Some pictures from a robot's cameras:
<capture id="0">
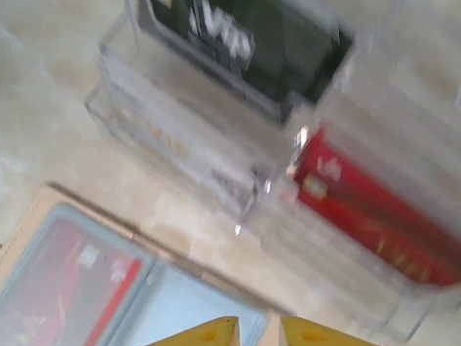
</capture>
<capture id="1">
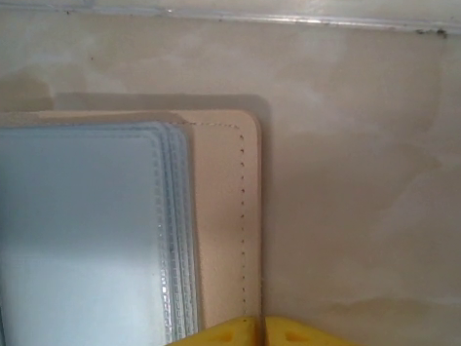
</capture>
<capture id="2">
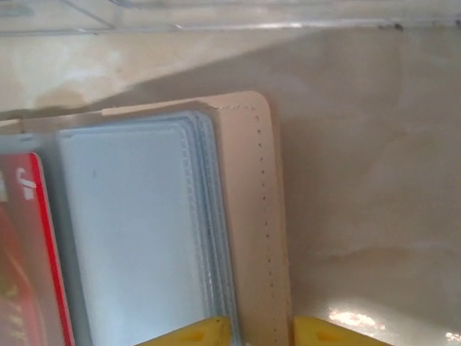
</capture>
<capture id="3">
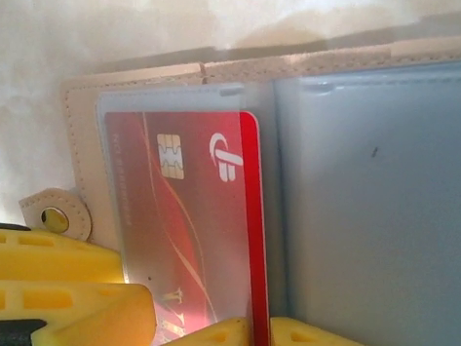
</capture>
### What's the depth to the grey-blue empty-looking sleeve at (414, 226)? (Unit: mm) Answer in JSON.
{"result_mm": 67}

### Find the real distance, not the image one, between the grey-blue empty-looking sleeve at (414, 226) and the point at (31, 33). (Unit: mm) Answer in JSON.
{"result_mm": 133}

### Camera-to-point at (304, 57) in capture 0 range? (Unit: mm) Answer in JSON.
{"result_mm": 140}

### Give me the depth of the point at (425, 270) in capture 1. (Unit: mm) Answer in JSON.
{"result_mm": 76}

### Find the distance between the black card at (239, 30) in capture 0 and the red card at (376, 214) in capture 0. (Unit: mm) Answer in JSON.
{"result_mm": 93}

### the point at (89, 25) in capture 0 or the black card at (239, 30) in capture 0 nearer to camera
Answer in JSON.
{"result": "black card at (239, 30) in capture 0"}

